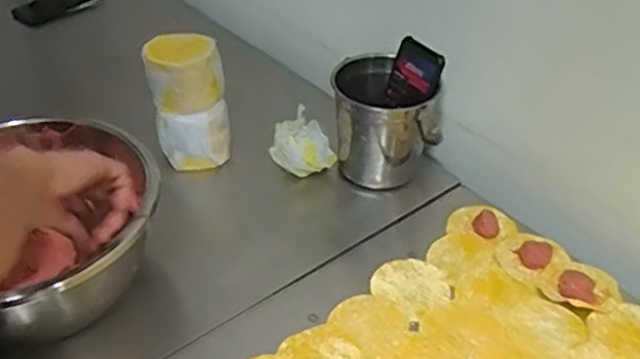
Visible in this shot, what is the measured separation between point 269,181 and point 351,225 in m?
0.138

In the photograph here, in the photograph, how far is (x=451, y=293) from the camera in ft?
2.362

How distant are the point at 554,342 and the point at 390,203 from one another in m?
0.264

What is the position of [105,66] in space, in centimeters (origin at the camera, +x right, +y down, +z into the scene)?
(-53.7, -28.3, 162.6)

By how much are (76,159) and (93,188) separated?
0.181 feet

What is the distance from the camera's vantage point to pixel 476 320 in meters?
0.694

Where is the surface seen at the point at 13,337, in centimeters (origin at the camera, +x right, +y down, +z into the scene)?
(-30.1, 15.6, 63.1)

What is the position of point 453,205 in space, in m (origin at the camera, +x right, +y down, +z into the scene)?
(0.166, 0.033, 0.827)

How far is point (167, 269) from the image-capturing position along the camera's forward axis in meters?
0.735

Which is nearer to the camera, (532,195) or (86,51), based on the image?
(532,195)

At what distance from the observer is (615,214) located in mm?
885

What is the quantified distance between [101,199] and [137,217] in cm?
5.0

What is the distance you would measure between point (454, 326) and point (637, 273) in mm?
336

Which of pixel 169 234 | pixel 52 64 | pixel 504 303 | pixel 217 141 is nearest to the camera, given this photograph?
pixel 504 303

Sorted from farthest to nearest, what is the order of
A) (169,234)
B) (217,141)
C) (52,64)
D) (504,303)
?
1. (52,64)
2. (217,141)
3. (169,234)
4. (504,303)

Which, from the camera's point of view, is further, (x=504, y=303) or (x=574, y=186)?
(x=574, y=186)

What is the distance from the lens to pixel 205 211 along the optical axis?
0.846m

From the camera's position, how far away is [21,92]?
1543 mm

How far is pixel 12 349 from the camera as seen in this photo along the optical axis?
2.100 feet

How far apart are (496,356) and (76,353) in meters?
0.432

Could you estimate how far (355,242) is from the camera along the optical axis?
792mm

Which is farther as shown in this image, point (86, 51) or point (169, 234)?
point (86, 51)

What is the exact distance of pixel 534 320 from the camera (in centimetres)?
69.4
